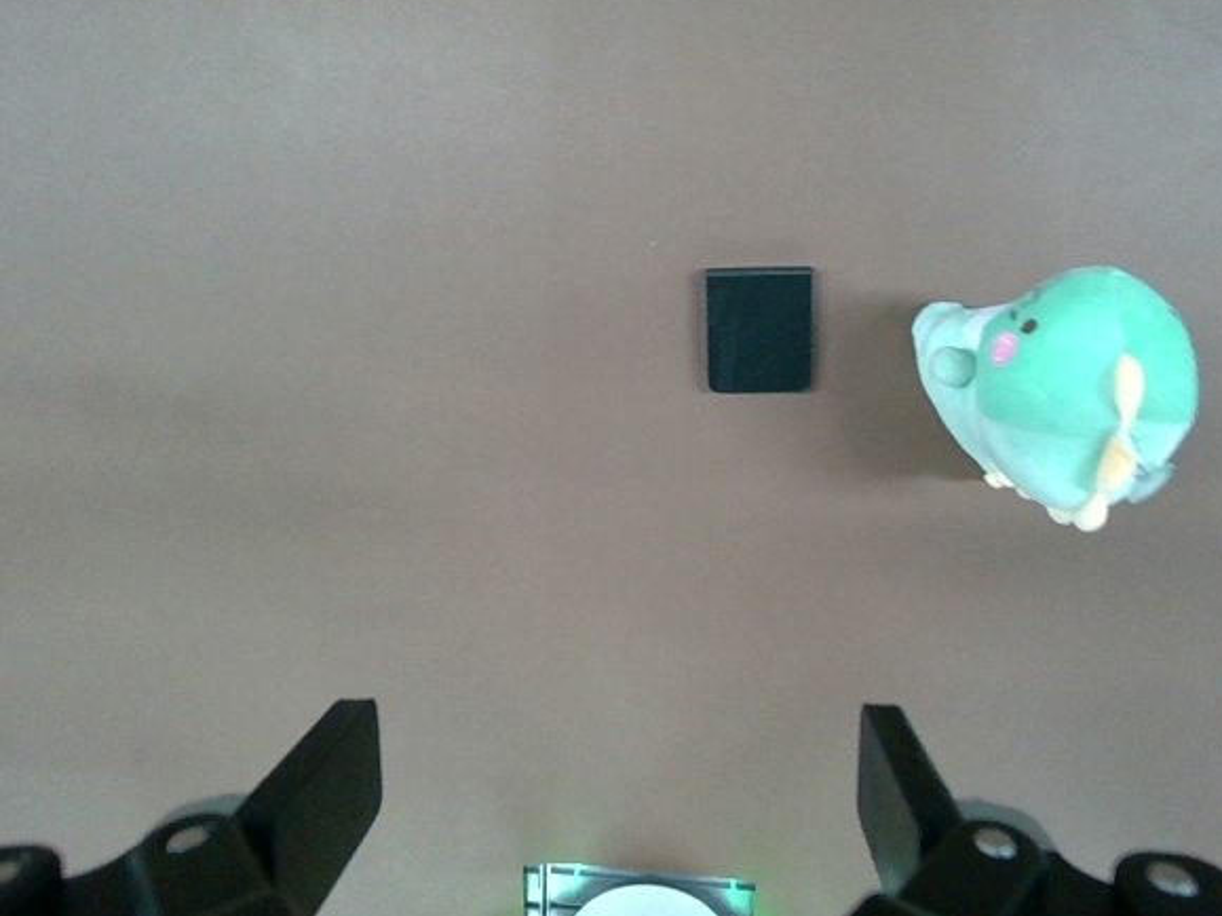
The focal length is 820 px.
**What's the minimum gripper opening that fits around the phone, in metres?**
It's about 0.075 m across.

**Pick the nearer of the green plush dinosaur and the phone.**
The green plush dinosaur.

